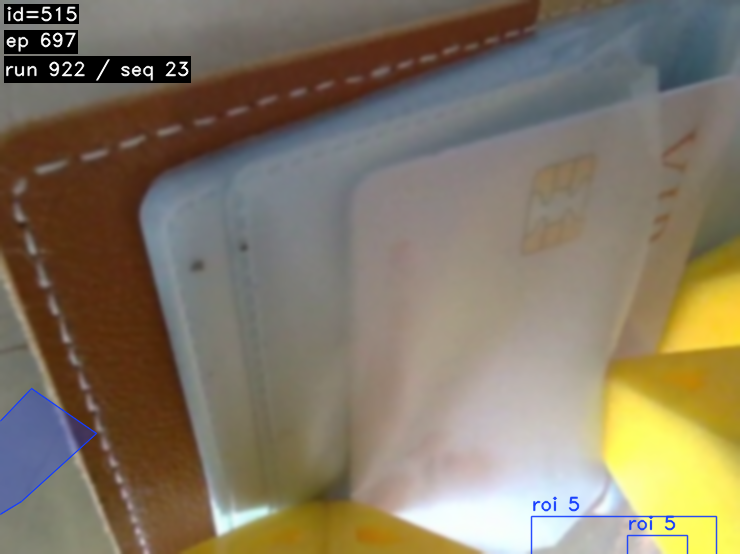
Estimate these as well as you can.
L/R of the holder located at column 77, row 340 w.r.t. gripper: left
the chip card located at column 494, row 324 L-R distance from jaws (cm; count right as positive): +2
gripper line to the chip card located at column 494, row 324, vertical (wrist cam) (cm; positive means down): -3
